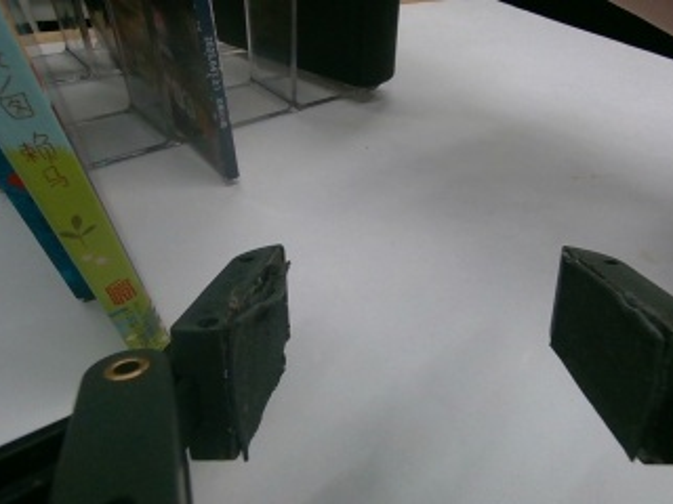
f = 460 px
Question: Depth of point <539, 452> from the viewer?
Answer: Estimated at 129 mm.

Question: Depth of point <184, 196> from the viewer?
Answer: Estimated at 211 mm.

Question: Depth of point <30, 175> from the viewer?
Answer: Estimated at 87 mm.

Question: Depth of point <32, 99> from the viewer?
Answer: Estimated at 81 mm.

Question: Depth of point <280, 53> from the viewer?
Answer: Estimated at 279 mm.

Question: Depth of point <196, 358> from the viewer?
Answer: Estimated at 67 mm.

